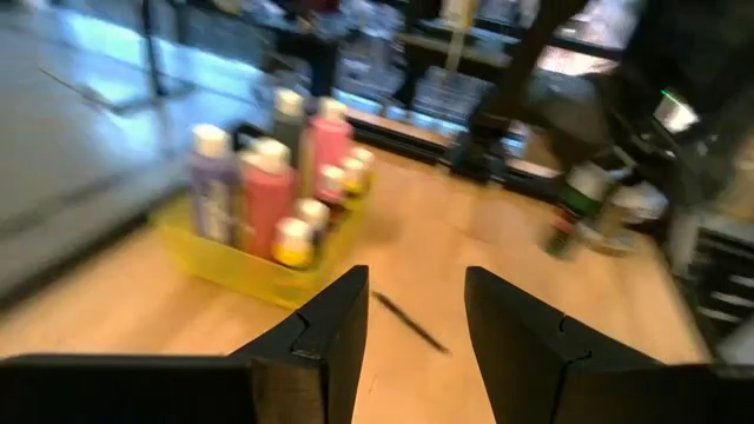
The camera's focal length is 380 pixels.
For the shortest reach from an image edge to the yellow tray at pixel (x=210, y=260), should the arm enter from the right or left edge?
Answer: left
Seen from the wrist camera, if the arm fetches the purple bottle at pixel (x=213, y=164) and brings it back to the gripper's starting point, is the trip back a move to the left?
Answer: no
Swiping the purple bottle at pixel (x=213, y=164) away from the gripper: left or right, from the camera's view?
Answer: left
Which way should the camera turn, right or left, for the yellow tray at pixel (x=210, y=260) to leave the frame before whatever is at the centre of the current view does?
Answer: right
